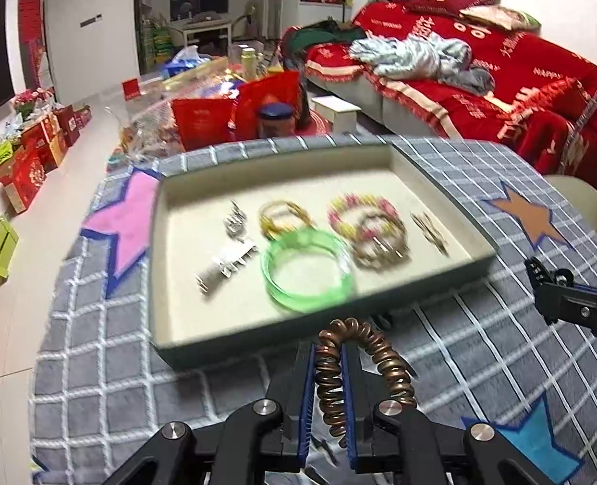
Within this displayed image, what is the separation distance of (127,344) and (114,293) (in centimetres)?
5.8

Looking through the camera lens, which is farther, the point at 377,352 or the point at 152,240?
the point at 152,240

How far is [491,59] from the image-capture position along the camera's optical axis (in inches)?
47.55

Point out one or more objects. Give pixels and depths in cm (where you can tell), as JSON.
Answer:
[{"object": "tray", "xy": [167, 282], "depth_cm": 23.8}, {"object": "thin gold bangle", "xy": [284, 217]}, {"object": "gold beaded bracelet", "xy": [380, 244]}, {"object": "coiled bronze hair tie", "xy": [396, 369]}, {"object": "green bangle", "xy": [308, 272]}]

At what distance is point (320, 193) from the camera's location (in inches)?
12.85

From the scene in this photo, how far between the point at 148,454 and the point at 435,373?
192 mm

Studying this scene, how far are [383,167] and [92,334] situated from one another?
37.7 cm

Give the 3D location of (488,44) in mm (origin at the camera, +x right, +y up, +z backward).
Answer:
(1070, 1240, -1209)

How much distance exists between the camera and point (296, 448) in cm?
6.1

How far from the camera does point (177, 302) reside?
0.734ft

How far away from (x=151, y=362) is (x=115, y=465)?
8.4cm

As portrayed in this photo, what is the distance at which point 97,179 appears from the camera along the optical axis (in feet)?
4.917

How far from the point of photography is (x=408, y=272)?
9.62 inches

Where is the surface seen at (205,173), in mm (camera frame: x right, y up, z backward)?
(-103, 78, -313)

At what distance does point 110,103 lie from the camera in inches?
25.26

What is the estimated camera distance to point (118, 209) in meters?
0.314

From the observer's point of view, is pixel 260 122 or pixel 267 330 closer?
pixel 267 330

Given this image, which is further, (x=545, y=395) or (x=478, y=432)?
(x=545, y=395)
